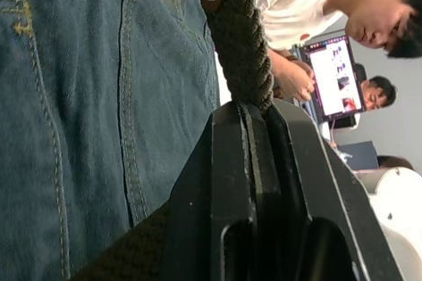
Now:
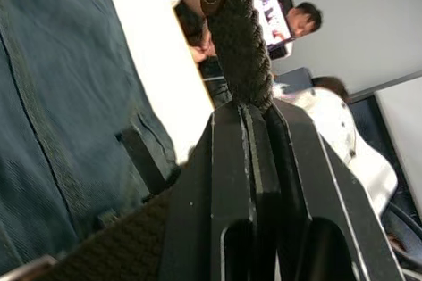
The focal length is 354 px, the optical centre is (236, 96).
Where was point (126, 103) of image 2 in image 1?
hidden
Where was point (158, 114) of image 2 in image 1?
hidden
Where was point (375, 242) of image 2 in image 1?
on the gripper
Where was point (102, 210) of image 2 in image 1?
hidden
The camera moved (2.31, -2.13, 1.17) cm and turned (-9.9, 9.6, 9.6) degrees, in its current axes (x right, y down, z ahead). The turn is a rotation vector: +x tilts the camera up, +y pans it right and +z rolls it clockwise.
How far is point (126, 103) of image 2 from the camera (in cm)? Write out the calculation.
In image 1: hidden, so can't triangulate
Depth ~ 30.1 cm
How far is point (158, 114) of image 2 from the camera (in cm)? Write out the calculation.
In image 1: hidden, so can't triangulate
Depth ~ 37.8 cm
